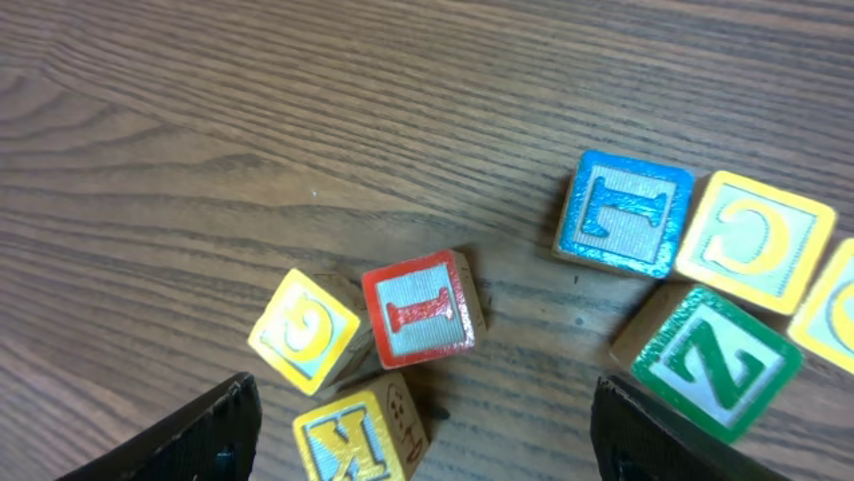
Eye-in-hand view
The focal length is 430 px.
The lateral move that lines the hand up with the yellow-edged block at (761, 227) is 0.086 m right.
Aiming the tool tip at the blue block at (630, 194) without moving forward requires 0.056 m right and 0.033 m up.
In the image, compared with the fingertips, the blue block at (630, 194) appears higher.
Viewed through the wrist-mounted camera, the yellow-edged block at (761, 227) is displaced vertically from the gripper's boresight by 0.028 m up.
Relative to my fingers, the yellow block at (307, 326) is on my left.
